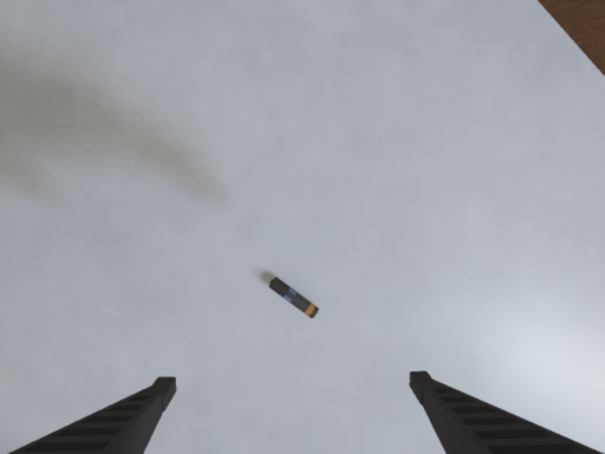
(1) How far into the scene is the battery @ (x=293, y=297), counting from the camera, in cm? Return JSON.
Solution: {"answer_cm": 27.4}
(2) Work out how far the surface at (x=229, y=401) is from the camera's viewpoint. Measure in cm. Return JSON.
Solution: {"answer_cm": 29.4}
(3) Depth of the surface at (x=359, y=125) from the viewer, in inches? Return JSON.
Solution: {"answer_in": 10.6}
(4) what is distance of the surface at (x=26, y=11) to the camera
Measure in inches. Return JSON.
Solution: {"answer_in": 10.1}
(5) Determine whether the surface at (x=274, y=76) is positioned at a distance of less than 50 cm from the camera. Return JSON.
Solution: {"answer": true}
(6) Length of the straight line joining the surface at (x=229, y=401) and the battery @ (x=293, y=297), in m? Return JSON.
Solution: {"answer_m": 0.110}
